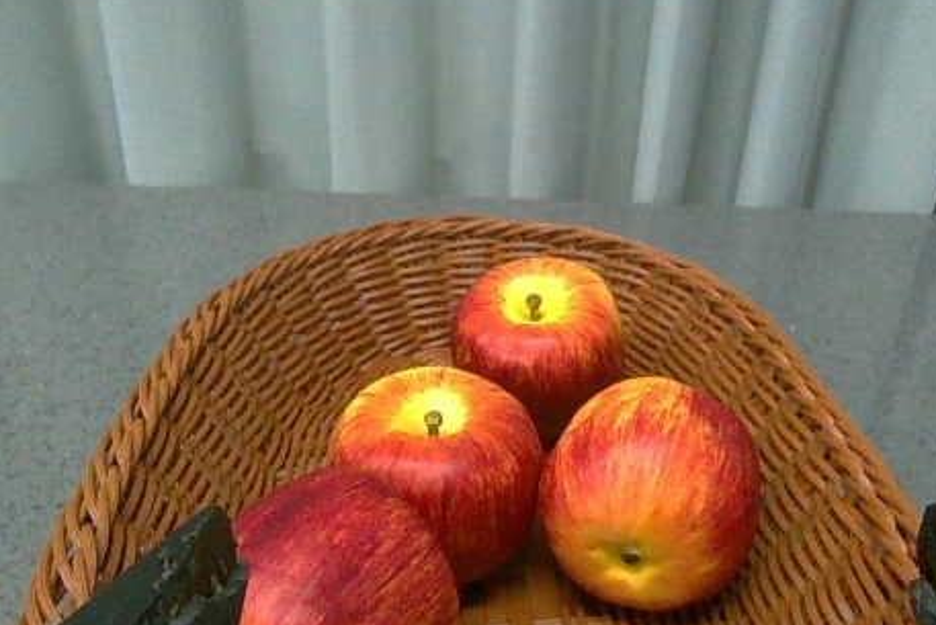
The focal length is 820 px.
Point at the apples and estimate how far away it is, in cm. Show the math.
Position in the image: (511, 460)
Edges: (373, 383), (530, 530)
Apparent size = √((530 − 373)² + (530 − 383)²) = 215 px
Real size ≈ 6.9 cm
Distance from the camera = focal length × real size ÷ apparent size = 820 × 6.9 ÷ 215 = 26.3 cm
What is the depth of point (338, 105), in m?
0.605
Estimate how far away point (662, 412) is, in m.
0.245
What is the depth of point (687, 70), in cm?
59.9
